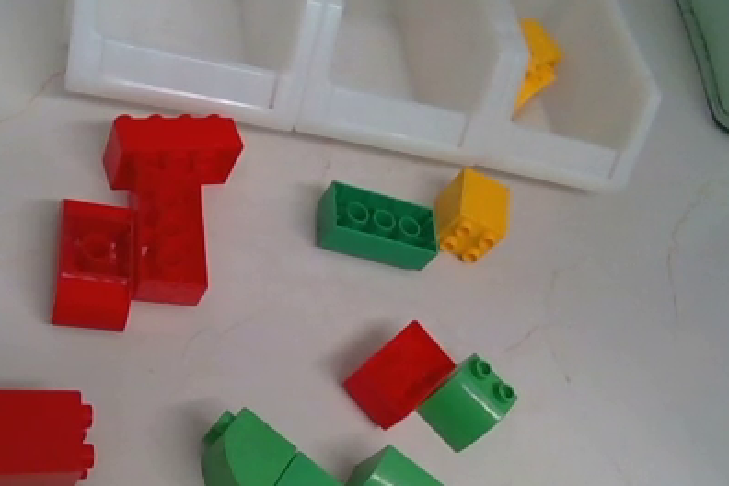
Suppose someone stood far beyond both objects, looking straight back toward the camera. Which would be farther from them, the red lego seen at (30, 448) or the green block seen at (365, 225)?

The red lego

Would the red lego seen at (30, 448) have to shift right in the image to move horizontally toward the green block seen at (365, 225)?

Yes

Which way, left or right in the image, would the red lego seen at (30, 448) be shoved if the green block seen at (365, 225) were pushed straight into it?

Left

